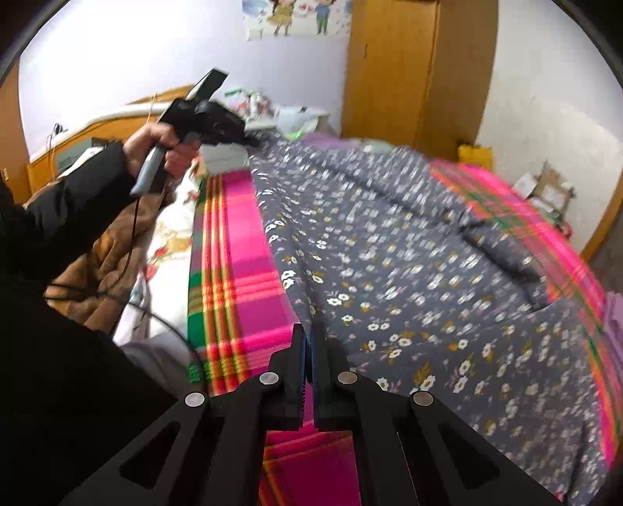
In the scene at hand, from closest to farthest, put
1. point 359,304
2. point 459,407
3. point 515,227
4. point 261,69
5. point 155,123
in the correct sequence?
point 459,407 < point 359,304 < point 155,123 < point 515,227 < point 261,69

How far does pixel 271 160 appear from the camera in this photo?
372 millimetres

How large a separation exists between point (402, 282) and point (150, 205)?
95.3 cm

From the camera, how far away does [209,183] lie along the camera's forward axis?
0.34m

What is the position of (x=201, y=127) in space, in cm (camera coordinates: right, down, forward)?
(-13.8, -18.3, 25.0)

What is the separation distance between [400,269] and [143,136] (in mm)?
325

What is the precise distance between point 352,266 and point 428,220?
5.15 inches

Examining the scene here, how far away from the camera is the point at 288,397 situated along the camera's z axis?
68 millimetres

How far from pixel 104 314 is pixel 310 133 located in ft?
2.56

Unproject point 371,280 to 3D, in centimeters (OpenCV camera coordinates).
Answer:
(5.2, 0.9, 20.0)

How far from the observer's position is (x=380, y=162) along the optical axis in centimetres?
36.8

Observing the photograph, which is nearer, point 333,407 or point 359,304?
point 333,407

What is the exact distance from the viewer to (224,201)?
28.9 centimetres

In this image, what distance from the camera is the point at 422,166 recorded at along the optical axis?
36.2cm

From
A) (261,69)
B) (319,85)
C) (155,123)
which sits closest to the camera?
(155,123)

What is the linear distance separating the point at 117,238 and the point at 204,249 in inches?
25.00

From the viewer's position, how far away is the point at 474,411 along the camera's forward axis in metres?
0.11

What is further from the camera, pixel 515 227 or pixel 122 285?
pixel 122 285

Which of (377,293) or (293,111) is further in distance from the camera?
(293,111)

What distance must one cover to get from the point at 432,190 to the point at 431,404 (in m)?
0.32

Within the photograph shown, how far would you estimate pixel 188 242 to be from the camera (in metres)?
0.68

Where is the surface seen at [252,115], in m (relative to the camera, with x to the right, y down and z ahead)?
(-0.329, -0.889, 1.161)

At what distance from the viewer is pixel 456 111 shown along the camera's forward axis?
0.94 meters
